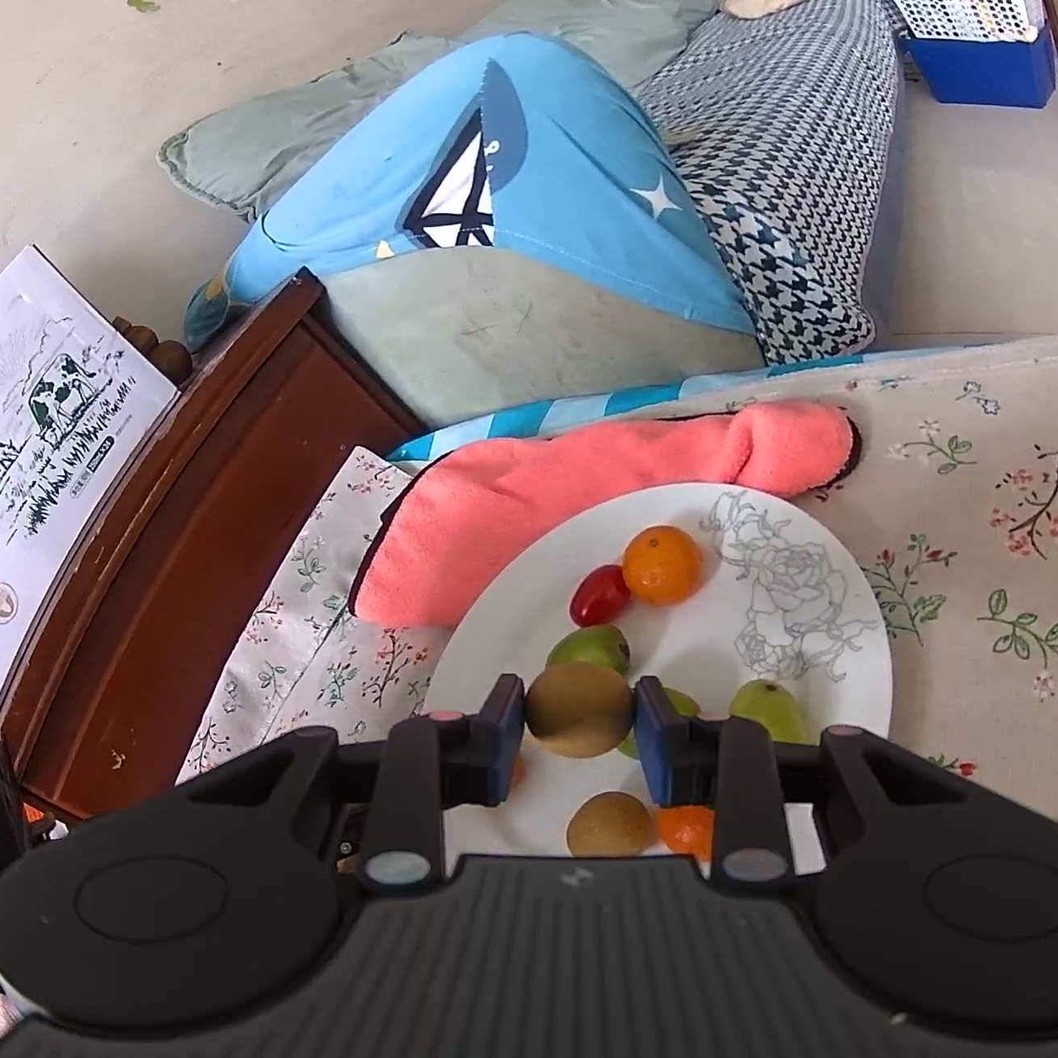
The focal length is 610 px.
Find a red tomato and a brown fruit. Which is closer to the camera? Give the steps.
Red tomato: at (601, 592), depth: about 25.3 cm
Brown fruit: at (580, 709), depth: about 12.9 cm
Compare the depths: 12.9 < 25.3
Closer to the camera: brown fruit
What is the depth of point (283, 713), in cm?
38.3
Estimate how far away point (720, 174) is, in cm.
38.0
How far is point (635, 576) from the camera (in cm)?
24.4
